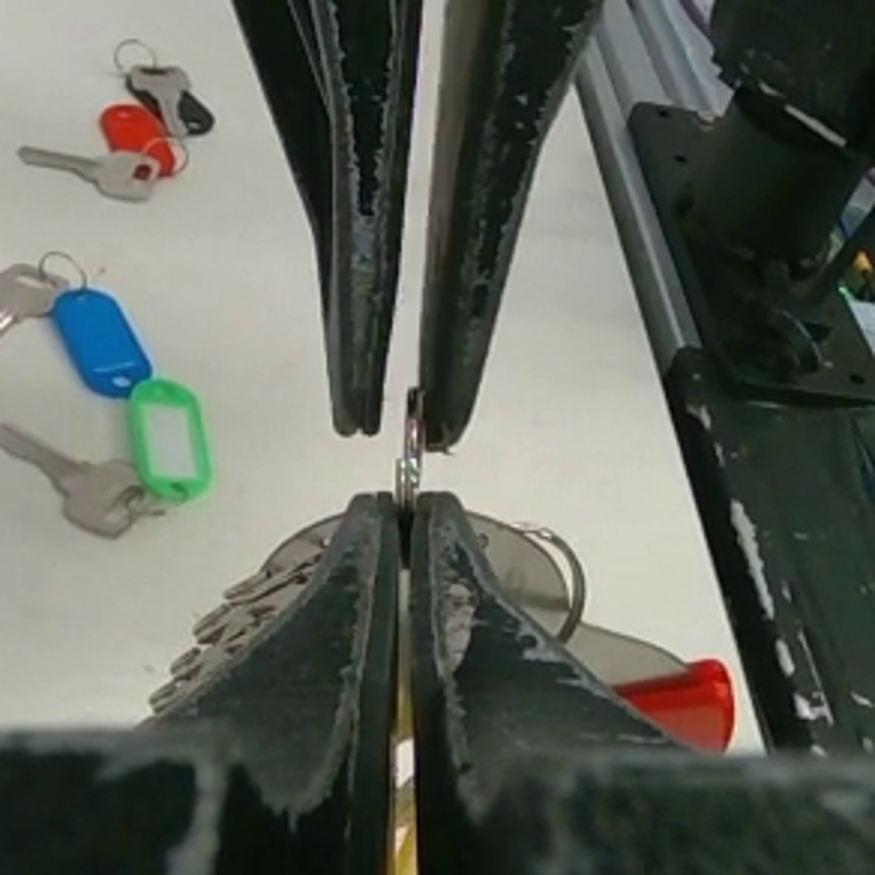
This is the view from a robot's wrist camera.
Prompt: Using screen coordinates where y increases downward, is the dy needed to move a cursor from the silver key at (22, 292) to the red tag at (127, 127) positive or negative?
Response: negative

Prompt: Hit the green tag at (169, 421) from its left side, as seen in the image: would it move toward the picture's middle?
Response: yes

